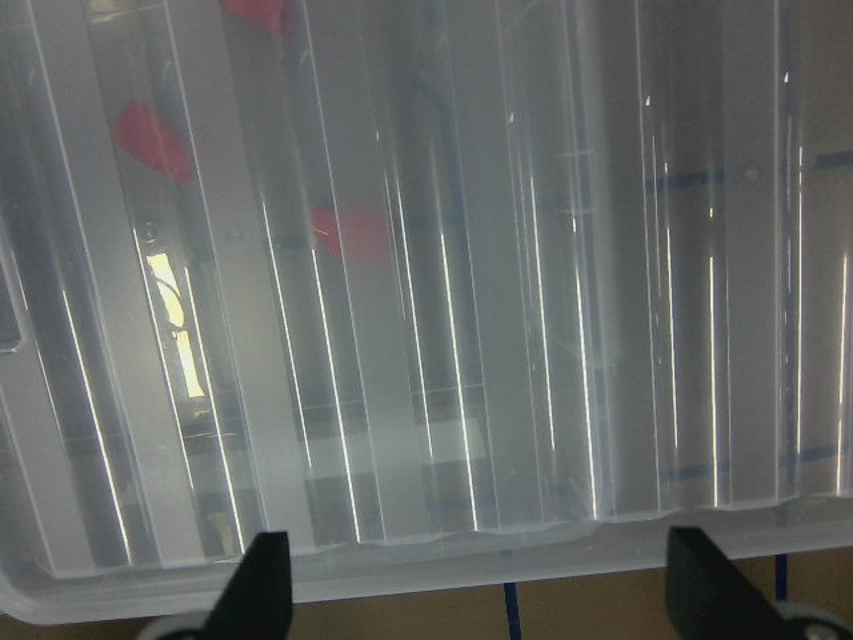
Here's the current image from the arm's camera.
<question>You're looking through the wrist camera. How would you move to aim straight at the red block seen at 140,134?
A. right 0.149 meters, up 0.134 meters B. left 0.149 meters, down 0.134 meters C. right 0.149 meters, down 0.134 meters D. left 0.149 meters, up 0.134 meters</question>
<answer>D. left 0.149 meters, up 0.134 meters</answer>
<question>how far do I still have to push forward to be even with the red block seen at 140,134
A. 0.251 meters B. 0.145 meters</question>
<answer>B. 0.145 meters</answer>
